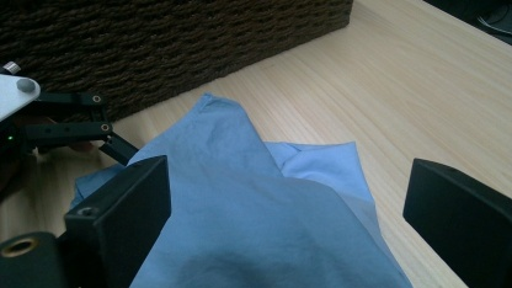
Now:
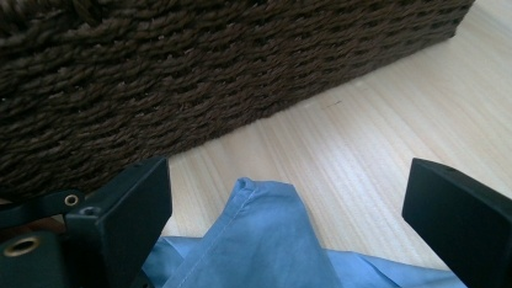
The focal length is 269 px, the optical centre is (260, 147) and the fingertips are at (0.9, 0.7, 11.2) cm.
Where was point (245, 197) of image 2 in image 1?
[206, 99]
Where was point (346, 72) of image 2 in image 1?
[274, 43]
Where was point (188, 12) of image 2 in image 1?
out of view
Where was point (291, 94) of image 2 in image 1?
[237, 58]
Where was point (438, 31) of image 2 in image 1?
[335, 18]
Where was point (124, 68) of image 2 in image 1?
[128, 23]
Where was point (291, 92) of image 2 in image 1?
[237, 57]
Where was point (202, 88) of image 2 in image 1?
[175, 44]
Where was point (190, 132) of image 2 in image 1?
[168, 81]
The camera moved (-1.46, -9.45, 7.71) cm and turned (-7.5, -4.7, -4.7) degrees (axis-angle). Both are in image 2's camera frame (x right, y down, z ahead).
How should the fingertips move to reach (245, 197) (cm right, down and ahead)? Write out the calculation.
Match in image 1: (206, 99)
Lens distortion: small
With the camera's turn undone = (206, 99) rotated by (7.5, 4.7, 4.7) degrees = (233, 59)
Shift in y = 59 − 197 = -138 px
Pixels from centre = 59 − 147 = -88 px
Depth = (focal length × move down − pixels from centre × move ahead) ÷ shift = (269 × (-9.45) − (-88) × 7.71) ÷ (-138) = (-2542.05 − (-678.48)) ÷ (-138) = -1863.57 ÷ (-138) = 13.5 cm
Right of the camera = (x − centre x) × depth ÷ focal length = (245 − 260) × 13.5 ÷ 269 = -0.8 cm
Down from the camera = (y − centre y) × depth ÷ focal length = (197 − 147) × 13.5 ÷ 269 = 2.5 cm
From the fingertips = (right, down, depth) − fingertips = (-0.8, 2.5, 13.5) − (0.9, 0.7, 11.2) = (-1.7, 1.8, 2.3) cm
Between the fingers? no
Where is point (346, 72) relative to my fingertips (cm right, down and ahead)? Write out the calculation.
Match in image 1: (274, 43)
Lens distortion: small
With the camera's turn undone = (274, 43) rotated by (7.5, 4.7, 4.7) degrees = (309, 2)
Shift in y = 2 − 72 = -70 px
Pixels from centre = 2 − 147 = -145 px
Depth = (focal length × move down − pixels from centre × move ahead) ÷ shift = (269 × (-9.45) − (-145) × 7.71) ÷ (-70) = (-2542.05 − (-1117.95)) ÷ (-70) = -1424.1 ÷ (-70) = 20.3 cm
Right of the camera = (x − centre x) × depth ÷ focal length = (346 − 260) × 20.3 ÷ 269 = 6.5 cm
Down from the camera = (y − centre y) × depth ÷ focal length = (72 − 147) × 20.3 ÷ 269 = -5.7 cm
From the fingertips = (right, down, depth) − fingertips = (6.5, -5.7, 20.3) − (0.9, 0.7, 11.2) = (5.6, -6.4, 9.1) cm
Between the fingers? no
